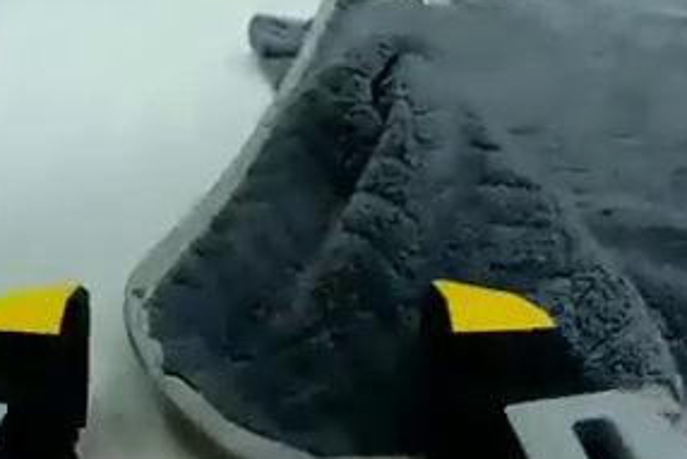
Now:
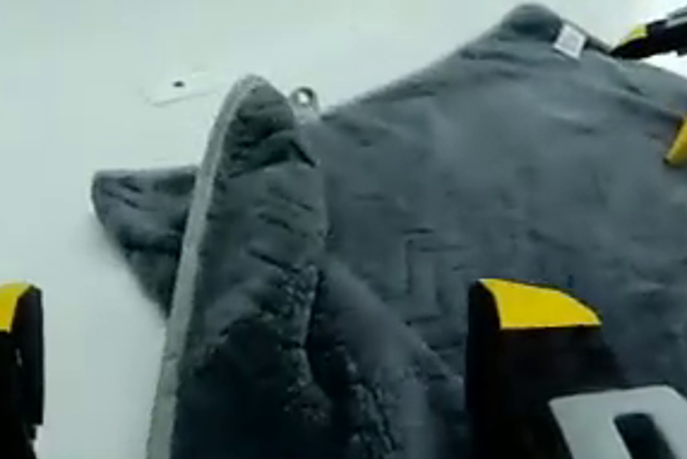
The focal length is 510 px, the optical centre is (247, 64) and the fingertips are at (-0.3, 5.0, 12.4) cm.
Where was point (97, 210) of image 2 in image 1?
[249, 37]
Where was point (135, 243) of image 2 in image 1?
[273, 54]
